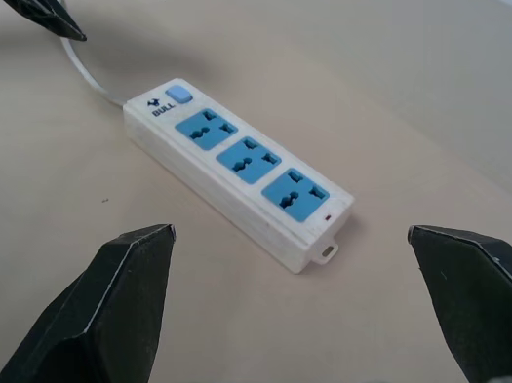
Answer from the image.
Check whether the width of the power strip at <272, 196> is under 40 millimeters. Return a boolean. False
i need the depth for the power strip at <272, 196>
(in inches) Approximately 9.9 inches.
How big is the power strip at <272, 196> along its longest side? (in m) Approximately 0.186 meters.
